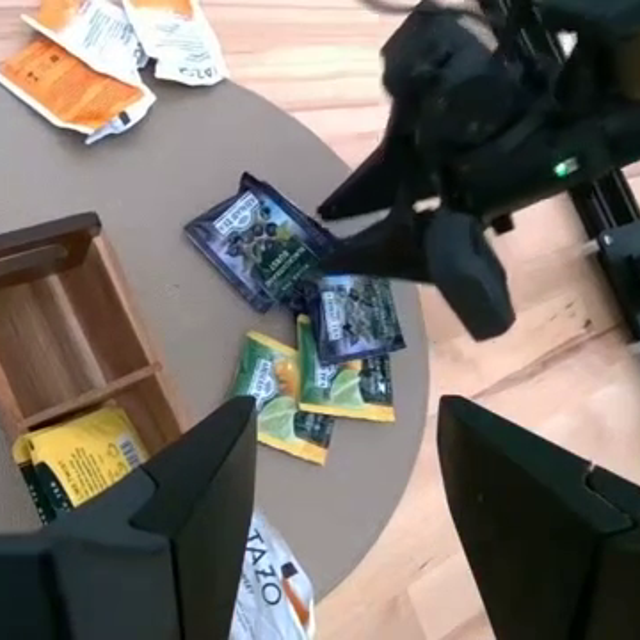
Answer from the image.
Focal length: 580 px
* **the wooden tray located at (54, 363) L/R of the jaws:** left
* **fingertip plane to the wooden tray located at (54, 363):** 18.5 cm
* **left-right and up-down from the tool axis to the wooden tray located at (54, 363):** left 14.2 cm, then down 6.9 cm
